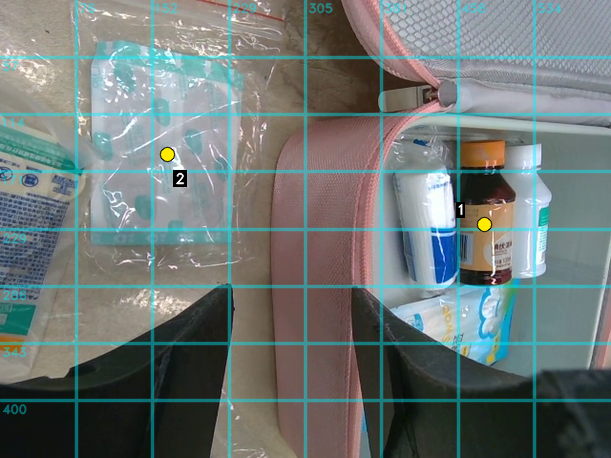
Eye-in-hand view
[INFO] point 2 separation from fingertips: 8.8 centimeters.
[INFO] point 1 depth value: 24.9 centimeters.
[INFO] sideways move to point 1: 12.5 centimeters right.
